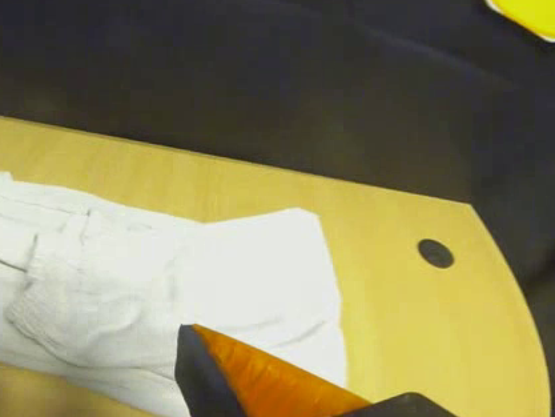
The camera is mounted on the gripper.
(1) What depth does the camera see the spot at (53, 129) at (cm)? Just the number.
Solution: 48.4
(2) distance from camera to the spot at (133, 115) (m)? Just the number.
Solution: 0.485
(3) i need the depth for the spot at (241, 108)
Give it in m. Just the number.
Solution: 0.490
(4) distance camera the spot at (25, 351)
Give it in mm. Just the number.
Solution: 251
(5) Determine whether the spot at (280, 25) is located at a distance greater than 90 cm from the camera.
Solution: no
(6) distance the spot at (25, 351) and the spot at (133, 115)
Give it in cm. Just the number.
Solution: 34.4
